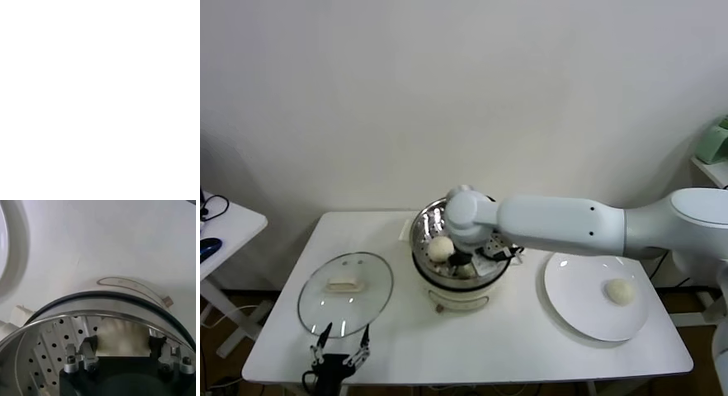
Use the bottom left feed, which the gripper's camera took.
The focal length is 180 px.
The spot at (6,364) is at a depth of 0.265 m.
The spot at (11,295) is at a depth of 0.419 m.
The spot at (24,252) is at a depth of 0.384 m.
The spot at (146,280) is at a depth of 0.364 m.
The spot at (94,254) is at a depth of 0.364 m.
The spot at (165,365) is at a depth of 0.144 m.
